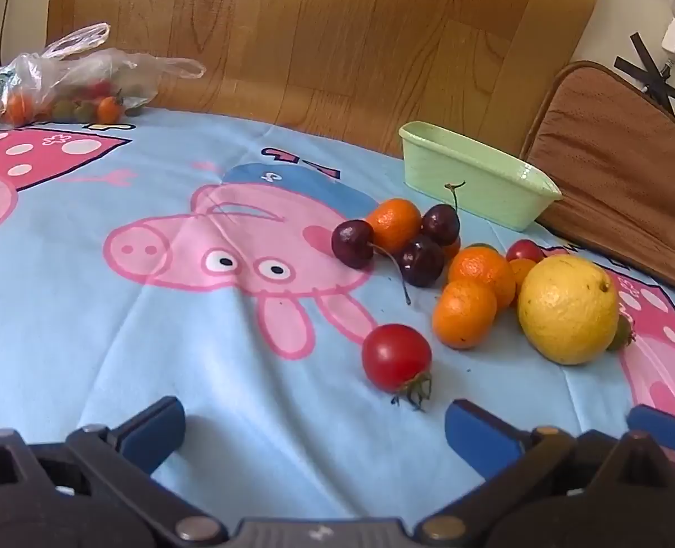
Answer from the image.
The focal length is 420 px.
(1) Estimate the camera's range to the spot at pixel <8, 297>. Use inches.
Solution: 6.4 in
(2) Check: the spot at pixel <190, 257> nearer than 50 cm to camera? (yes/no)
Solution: yes
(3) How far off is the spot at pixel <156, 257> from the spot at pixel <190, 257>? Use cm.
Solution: 1.9 cm
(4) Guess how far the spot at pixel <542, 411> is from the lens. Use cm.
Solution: 19.0 cm
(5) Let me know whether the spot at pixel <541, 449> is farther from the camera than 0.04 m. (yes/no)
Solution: yes
